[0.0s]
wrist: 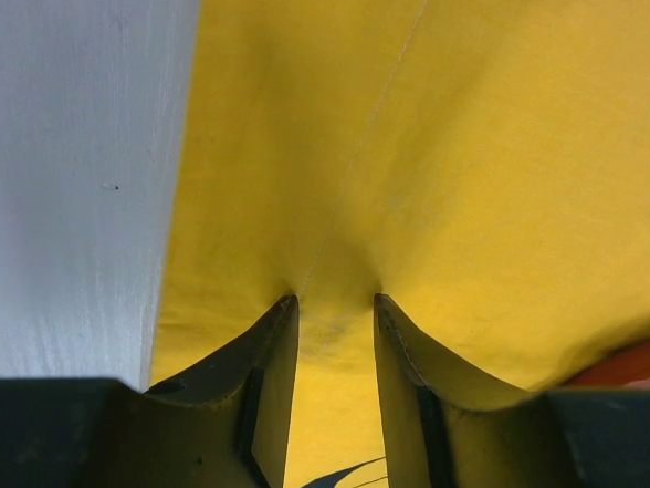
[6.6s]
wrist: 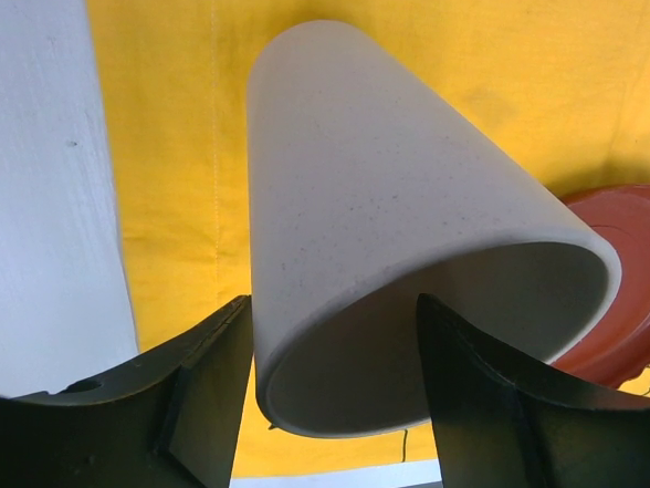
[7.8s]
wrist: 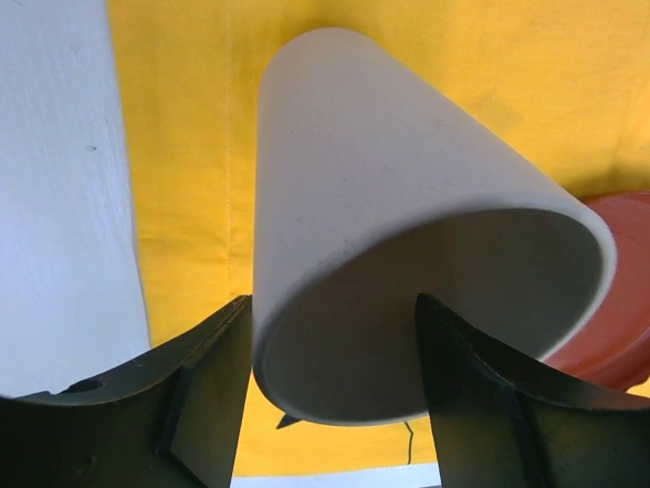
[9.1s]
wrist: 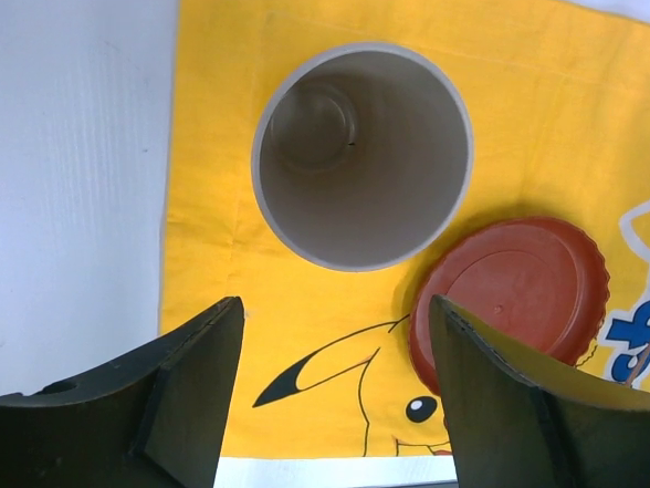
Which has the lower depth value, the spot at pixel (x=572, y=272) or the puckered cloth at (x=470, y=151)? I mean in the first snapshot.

puckered cloth at (x=470, y=151)

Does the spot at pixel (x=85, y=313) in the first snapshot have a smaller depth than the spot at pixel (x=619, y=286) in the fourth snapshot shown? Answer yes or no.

Yes.

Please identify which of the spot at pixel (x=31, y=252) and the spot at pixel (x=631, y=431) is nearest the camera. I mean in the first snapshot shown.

spot at pixel (x=631, y=431)

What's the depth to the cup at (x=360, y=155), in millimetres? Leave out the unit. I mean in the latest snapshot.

281

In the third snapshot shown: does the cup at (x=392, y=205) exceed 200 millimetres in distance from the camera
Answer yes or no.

No.

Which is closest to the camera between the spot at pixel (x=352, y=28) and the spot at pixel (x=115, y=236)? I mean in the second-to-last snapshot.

spot at pixel (x=352, y=28)

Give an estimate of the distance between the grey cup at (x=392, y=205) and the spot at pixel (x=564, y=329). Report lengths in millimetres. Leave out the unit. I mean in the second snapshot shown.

71

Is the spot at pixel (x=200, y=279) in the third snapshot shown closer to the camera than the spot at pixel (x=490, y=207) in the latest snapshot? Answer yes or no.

Yes.

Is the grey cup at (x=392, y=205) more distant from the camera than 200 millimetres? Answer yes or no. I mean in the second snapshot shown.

No.

